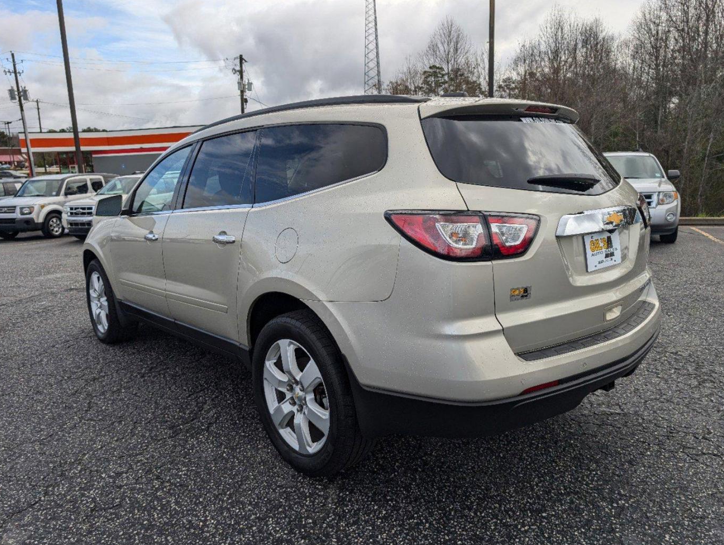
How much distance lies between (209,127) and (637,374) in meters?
3.35

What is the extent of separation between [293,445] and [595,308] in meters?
1.52

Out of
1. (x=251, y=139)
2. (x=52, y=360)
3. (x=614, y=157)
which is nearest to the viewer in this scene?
(x=251, y=139)

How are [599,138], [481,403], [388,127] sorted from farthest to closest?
[599,138] → [388,127] → [481,403]

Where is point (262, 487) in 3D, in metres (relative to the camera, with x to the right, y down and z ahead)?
(-0.47, 1.01, 2.49)

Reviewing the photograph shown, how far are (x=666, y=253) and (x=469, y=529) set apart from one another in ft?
26.4

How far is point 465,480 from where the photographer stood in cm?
250

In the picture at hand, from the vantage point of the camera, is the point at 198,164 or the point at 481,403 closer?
the point at 481,403

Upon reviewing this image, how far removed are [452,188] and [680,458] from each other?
1.82 meters

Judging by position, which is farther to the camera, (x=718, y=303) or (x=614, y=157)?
(x=614, y=157)

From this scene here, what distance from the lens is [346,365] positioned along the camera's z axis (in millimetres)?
2205

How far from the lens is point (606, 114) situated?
23.9 metres

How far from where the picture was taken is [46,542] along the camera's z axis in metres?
2.16

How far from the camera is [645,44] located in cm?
2690

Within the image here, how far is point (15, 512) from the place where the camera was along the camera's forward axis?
236cm

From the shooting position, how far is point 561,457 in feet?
8.71

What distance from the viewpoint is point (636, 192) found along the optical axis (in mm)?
2812

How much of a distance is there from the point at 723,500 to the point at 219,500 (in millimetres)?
2185

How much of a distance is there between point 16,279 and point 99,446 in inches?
262

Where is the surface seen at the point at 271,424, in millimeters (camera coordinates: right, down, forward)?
(-461, 770, 2703)

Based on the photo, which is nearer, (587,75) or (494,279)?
(494,279)

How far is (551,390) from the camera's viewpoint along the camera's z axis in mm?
2029

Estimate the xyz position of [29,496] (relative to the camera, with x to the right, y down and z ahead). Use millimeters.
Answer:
(-1546, 1042, 2477)
